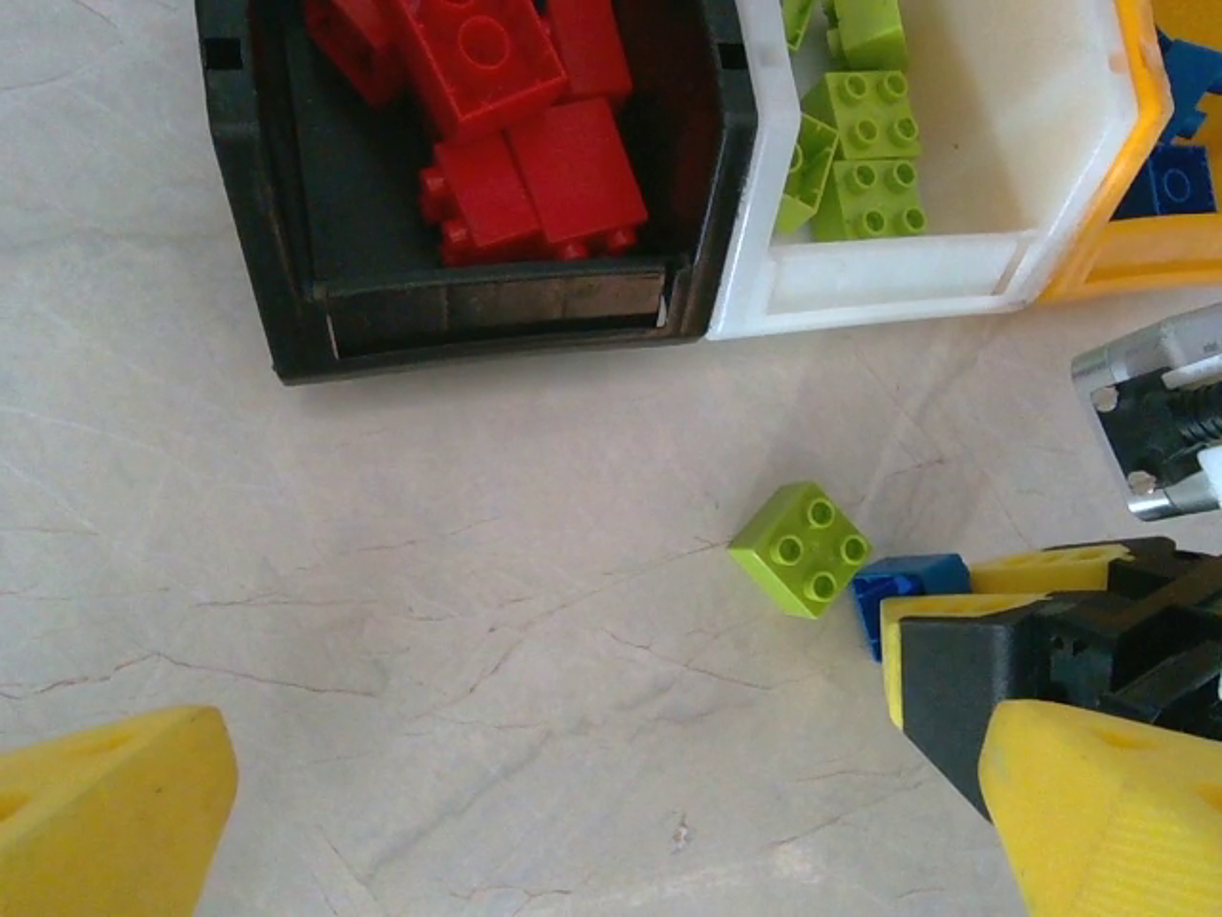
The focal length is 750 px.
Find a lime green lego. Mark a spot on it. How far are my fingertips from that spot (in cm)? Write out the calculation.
Where the fingertips would meet: pixel (606, 744), depth ≈ 9.3 cm
Lime green lego: pixel (799, 549), depth ≈ 23.1 cm
Forward = object depth - fingertip depth = 23.1 - 9.3 = 13.8 cm
Right of the fingertips ≈ 6.1 cm
Down from the fingertips ≈ -0.8 cm
Distance = sqrt(forward^2 + right^2 + down^2) = sqrt(13.8^2 + 6.1^2 + (-0.8)^2) = 15.1 cm
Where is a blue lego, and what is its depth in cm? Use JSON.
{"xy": [923, 574], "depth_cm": 23.6}
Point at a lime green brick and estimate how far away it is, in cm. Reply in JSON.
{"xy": [871, 199], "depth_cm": 25.3}
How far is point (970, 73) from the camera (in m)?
0.248
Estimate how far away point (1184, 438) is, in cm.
15.1
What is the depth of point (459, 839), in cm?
21.8
